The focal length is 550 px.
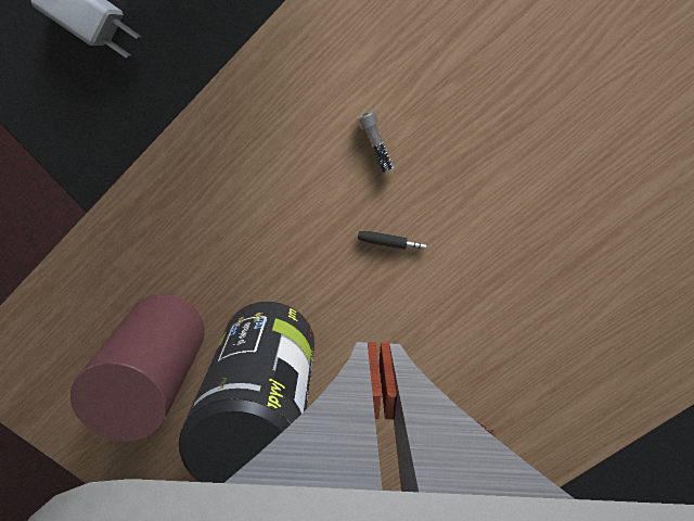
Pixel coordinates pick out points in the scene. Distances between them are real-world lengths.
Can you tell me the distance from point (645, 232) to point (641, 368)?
0.11 m

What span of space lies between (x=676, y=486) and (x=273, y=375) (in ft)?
1.20

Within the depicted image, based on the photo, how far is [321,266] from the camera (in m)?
0.38

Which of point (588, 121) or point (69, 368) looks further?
point (69, 368)

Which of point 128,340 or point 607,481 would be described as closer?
point 128,340

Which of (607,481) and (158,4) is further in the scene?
(607,481)

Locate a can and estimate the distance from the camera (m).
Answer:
[248, 391], 0.292 m

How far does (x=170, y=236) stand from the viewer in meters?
0.38

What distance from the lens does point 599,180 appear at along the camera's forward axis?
1.177 ft

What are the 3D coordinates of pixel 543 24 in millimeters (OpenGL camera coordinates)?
(116, 139, -324)

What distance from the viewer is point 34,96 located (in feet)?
1.13

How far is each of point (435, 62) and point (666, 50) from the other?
137 millimetres

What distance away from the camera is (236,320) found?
0.38 metres

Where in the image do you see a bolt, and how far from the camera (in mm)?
(375,139), 341 mm

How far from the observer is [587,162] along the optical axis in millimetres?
354

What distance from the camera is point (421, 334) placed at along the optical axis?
0.40 metres

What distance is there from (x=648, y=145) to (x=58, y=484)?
187.3 cm

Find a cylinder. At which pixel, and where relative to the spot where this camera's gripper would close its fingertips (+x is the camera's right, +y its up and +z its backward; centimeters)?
[139, 369], offset (-12.4, -4.2, -19.3)

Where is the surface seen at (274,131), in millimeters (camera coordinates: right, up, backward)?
(-46, 82, -349)

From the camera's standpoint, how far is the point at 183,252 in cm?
38.1

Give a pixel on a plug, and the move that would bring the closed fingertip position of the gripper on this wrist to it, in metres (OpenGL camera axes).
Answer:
(388,240), offset (0.021, 0.033, -0.249)
